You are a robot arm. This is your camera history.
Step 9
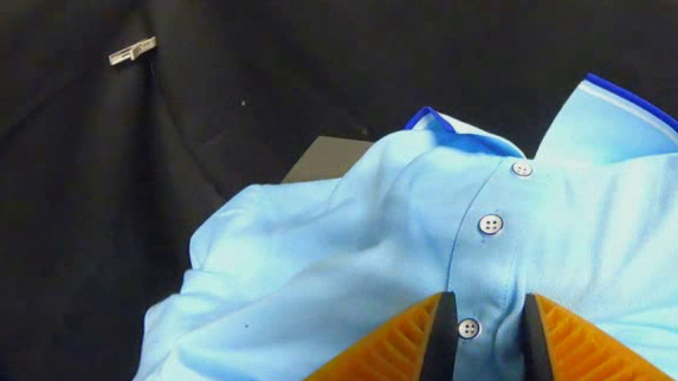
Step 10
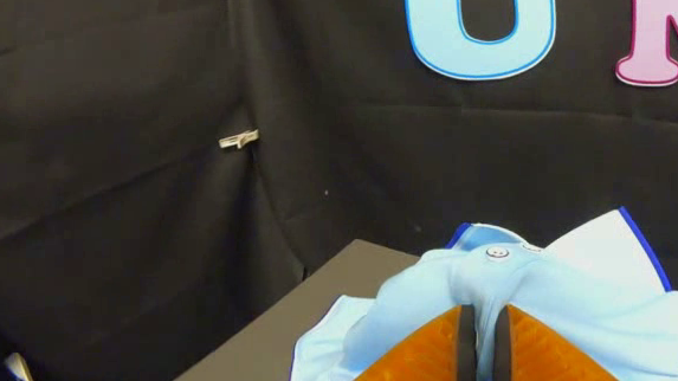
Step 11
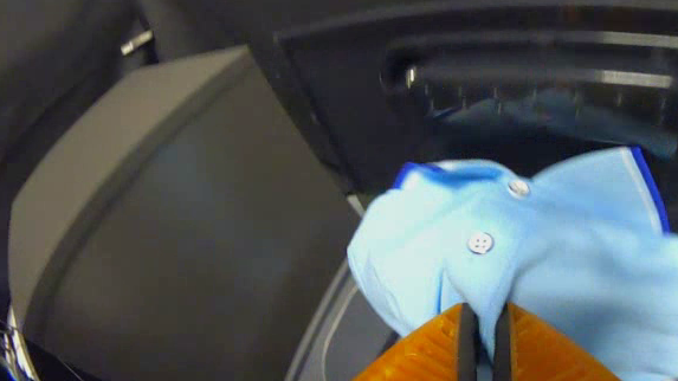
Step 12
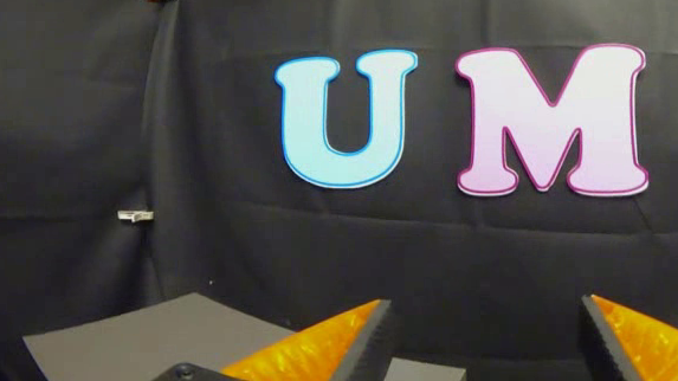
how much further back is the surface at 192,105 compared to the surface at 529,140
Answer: Roughly 0.425 m.
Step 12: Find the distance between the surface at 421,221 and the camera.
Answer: Roughly 0.744 m.
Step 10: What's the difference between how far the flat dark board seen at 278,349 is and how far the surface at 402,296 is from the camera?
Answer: Roughly 0.188 m.
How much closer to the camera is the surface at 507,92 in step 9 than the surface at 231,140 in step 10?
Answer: 0.461 m.
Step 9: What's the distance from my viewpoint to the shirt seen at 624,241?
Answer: Roughly 0.125 m.
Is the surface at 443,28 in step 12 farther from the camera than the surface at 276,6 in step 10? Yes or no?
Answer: No.
